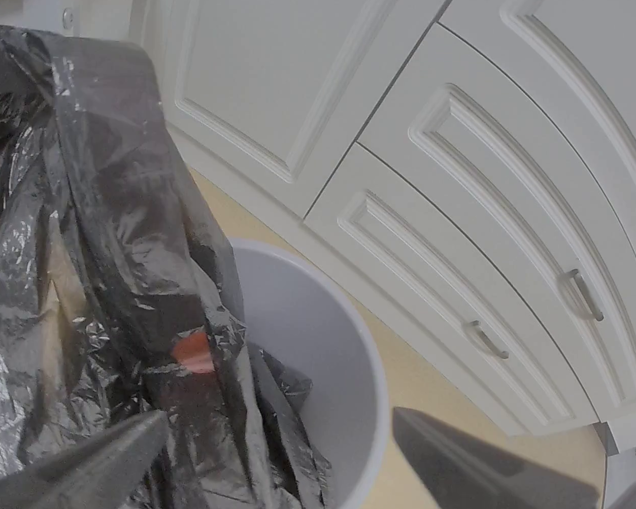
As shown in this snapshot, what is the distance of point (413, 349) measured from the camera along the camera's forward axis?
1.811 feet

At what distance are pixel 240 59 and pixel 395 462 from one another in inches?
28.45

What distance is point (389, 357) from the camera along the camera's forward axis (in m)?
0.512

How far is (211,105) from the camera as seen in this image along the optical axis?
1.376 feet

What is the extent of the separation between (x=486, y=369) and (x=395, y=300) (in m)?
0.246

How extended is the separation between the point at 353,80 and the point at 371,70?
0.088 ft

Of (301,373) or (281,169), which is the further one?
(281,169)

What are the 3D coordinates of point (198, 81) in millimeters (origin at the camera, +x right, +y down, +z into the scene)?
(-200, -315, 398)

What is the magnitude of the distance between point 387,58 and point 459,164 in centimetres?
15.5

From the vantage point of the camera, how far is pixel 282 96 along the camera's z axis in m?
0.362

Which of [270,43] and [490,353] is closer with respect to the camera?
[270,43]

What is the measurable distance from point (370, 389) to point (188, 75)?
55.4 cm

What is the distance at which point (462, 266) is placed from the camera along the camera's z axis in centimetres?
39.1

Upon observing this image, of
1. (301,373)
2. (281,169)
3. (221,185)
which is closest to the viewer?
(301,373)

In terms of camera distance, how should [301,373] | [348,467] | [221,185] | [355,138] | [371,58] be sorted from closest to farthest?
[348,467], [301,373], [371,58], [355,138], [221,185]

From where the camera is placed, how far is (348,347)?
216 millimetres

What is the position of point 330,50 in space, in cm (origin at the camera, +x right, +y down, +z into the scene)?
(2.5, -26.3, 29.9)

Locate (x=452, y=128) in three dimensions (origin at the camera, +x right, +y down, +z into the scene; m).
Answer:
(0.165, -0.153, 0.296)

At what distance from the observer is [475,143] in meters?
0.293

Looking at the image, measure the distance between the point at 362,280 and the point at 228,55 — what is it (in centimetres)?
45.7

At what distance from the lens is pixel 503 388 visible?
0.472 m

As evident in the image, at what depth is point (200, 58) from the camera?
1.209 feet

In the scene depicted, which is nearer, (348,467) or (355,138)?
(348,467)
